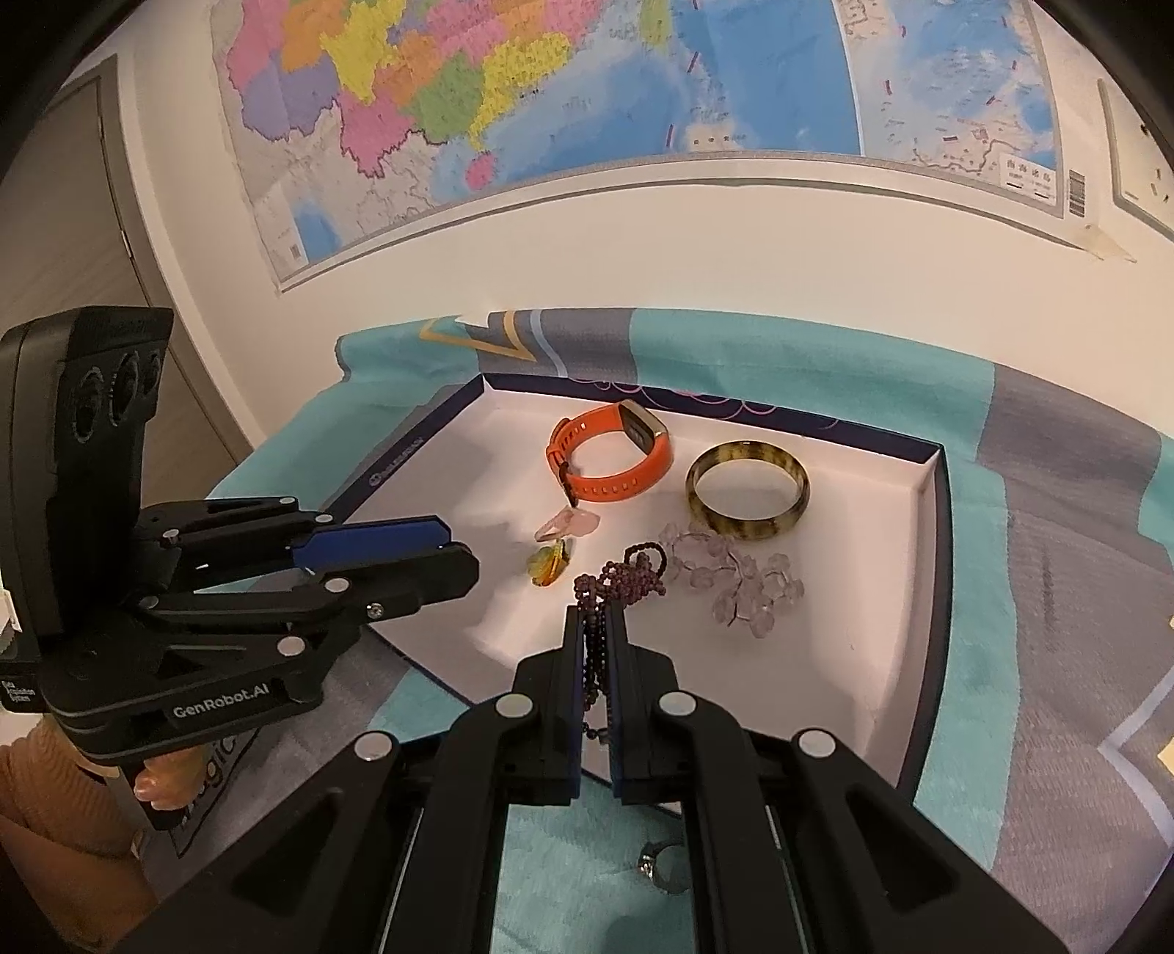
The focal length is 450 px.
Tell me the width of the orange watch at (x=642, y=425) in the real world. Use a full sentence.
To fit around the orange watch at (x=642, y=425), the fingers should spread 6.2 cm.
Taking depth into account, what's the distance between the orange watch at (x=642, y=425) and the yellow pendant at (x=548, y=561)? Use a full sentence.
From the orange watch at (x=642, y=425) to the yellow pendant at (x=548, y=561) it is 9.1 cm.
